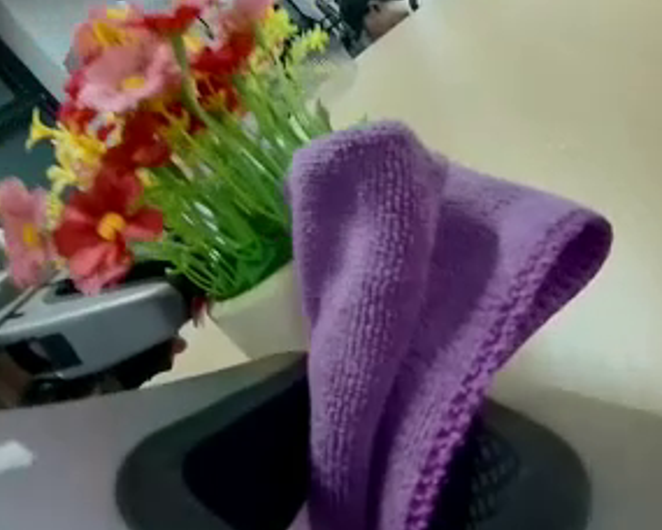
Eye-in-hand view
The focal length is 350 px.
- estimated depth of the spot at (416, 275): 7.8cm
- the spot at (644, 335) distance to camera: 10.6cm
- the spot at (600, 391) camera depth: 11.1cm
